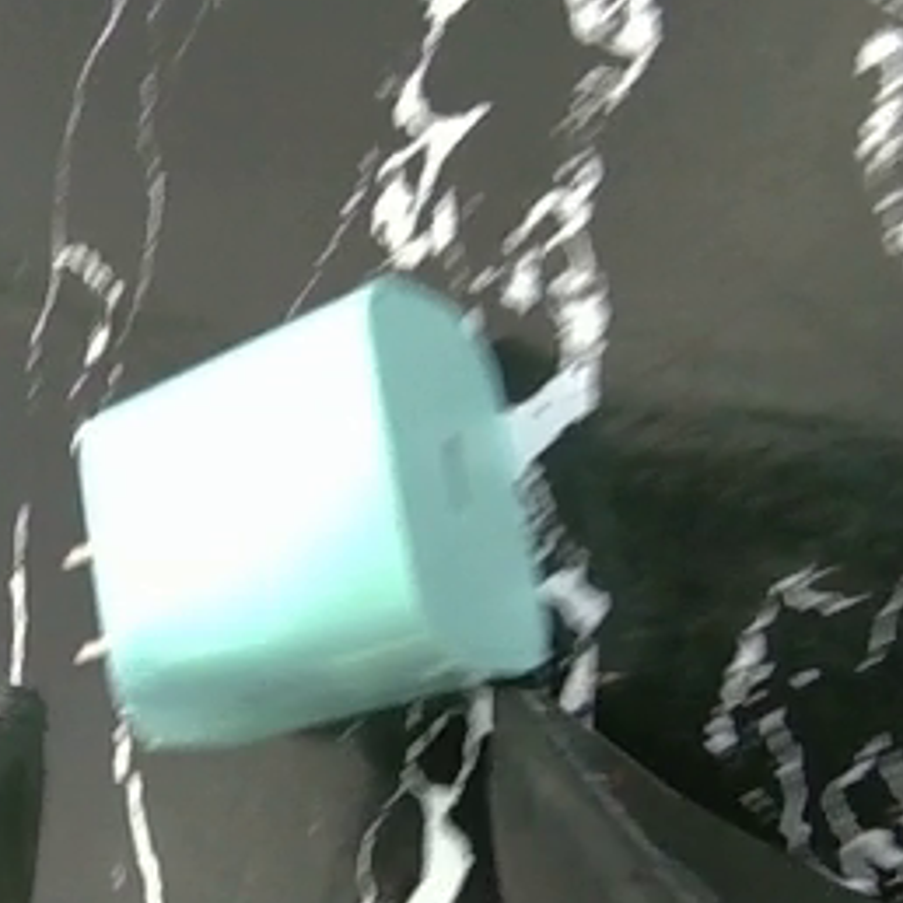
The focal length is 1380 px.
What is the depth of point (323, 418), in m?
0.138
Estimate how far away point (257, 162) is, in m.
0.186
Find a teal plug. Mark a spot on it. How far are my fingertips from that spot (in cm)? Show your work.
Where the fingertips would meet: pixel (263, 726), depth ≈ 14.9 cm
Teal plug: pixel (309, 530), depth ≈ 13.8 cm
Forward = object depth - fingertip depth = 13.8 - 14.9 = -1.1 cm
Right of the fingertips ≈ 0.5 cm
Down from the fingertips ≈ -2.1 cm
Straight-line distance = sqrt(forward^2 + right^2 + down^2) = sqrt((-1.1)^2 + 0.5^2 + (-2.1)^2) = 2.4 cm
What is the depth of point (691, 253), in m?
0.147
